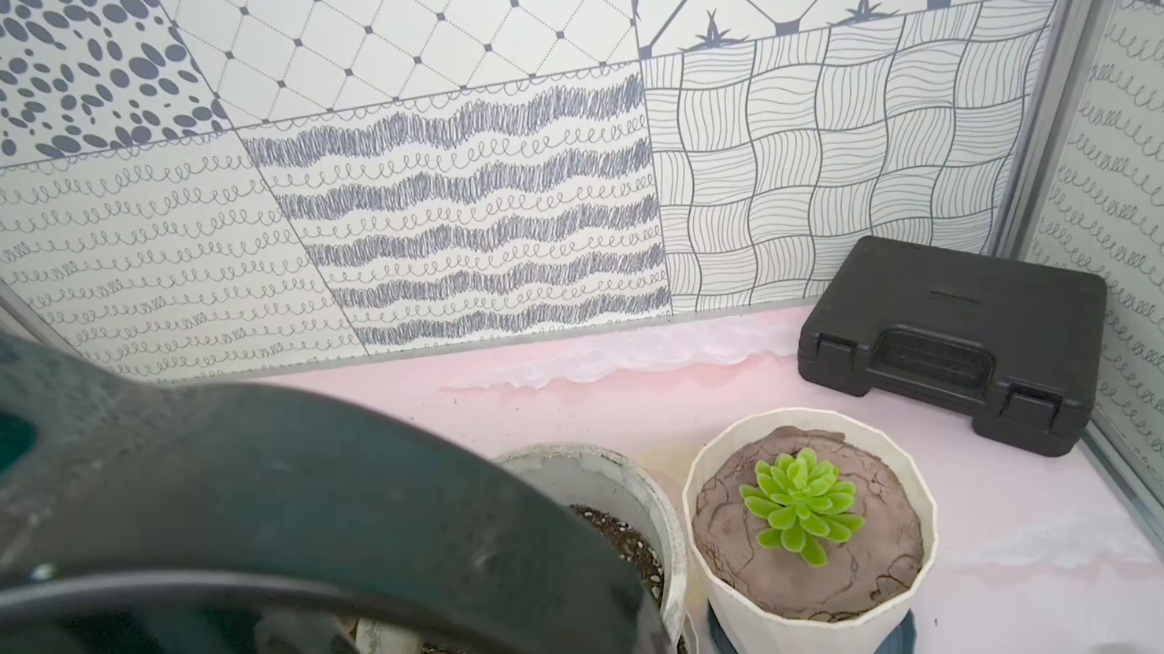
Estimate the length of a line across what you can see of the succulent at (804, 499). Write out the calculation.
Physical span ~ 6.0 cm
Edge pixels: (760, 545), (836, 466)
Apparent span = sqrt((836 - 760)**2 + (545 - 466)**2) = 110 px
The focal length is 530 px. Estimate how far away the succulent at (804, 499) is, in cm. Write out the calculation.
Distance from the camera = focal length * physical span / apparent span = 530 * 6.0 / 110 = 28.9 cm
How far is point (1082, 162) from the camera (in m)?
0.515
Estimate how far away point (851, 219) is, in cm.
60.8
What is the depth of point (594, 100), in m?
0.523
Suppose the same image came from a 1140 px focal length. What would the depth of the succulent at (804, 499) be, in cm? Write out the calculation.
Distance from the camera = focal length * physical span / apparent span = 1140 * 6.0 / 110 = 62.2 cm
